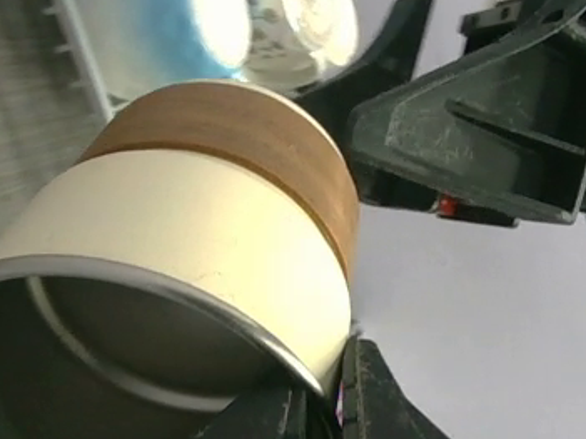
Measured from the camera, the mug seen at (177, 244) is eleven centimetres away.
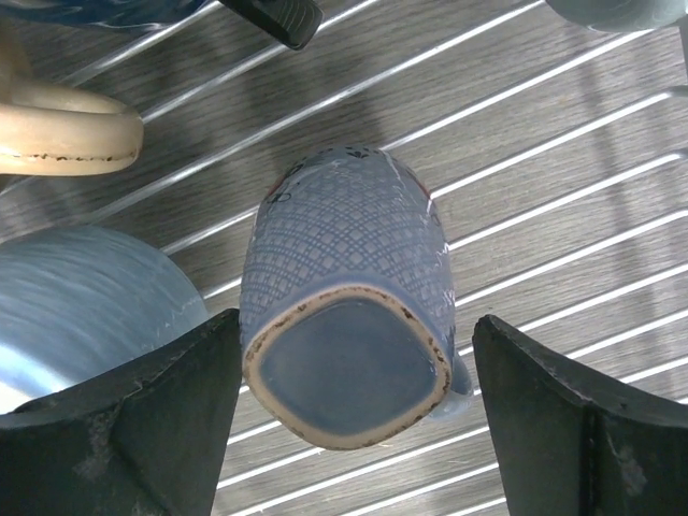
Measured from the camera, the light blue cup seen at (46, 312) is twelve centimetres away.
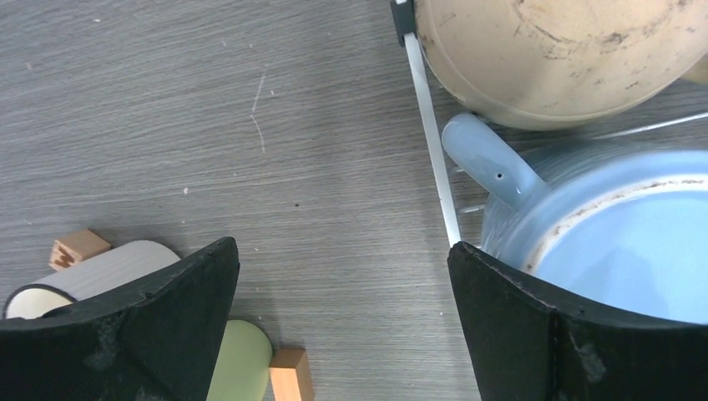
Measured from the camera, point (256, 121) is twenty-seven centimetres away.
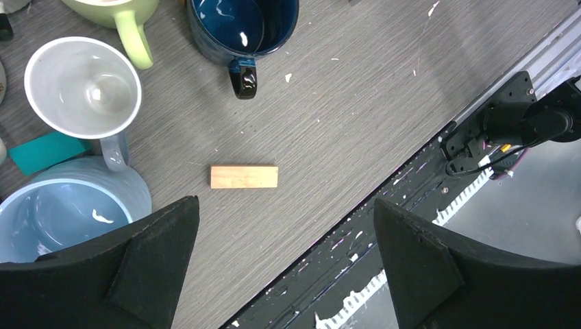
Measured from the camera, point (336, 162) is thirty-eight centimetres away.
